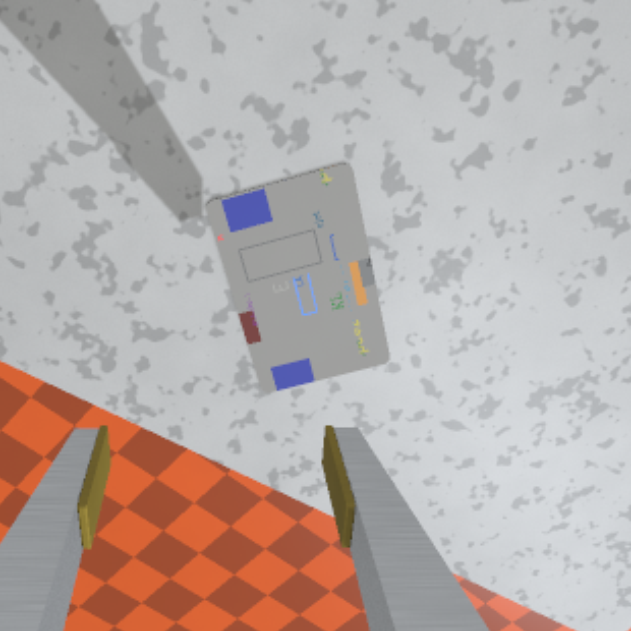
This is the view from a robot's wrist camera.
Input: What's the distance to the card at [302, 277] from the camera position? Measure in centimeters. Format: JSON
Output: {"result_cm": 22.3}
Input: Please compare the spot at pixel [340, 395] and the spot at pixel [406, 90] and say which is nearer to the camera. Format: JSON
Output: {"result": "spot at pixel [406, 90]"}
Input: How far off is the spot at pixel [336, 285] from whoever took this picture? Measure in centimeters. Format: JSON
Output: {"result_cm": 22.7}
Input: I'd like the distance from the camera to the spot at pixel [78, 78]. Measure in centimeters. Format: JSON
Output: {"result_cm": 17.6}
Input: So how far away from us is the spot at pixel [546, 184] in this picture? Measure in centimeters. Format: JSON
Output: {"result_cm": 22.3}
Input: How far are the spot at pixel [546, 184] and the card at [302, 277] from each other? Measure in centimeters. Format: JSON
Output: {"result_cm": 9.4}
